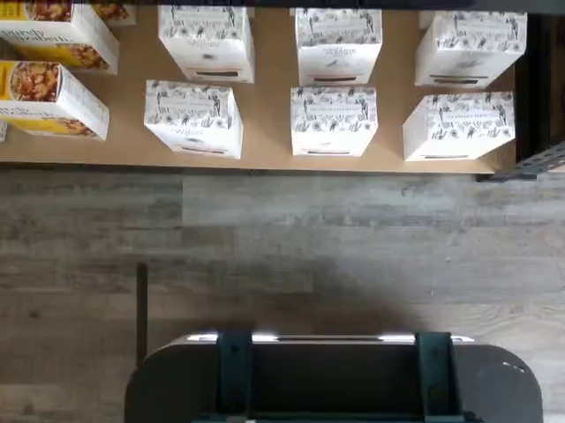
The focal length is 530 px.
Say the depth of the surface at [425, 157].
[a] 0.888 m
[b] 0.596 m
[a]
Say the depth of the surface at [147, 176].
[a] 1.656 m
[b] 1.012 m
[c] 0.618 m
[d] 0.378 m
[b]
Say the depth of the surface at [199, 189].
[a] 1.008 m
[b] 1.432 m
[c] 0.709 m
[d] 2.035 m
[a]
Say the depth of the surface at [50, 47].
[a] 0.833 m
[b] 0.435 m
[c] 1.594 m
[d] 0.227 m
[a]
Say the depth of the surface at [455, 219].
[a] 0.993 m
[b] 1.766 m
[a]
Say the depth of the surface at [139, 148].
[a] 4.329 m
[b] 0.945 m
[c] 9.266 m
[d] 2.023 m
[b]
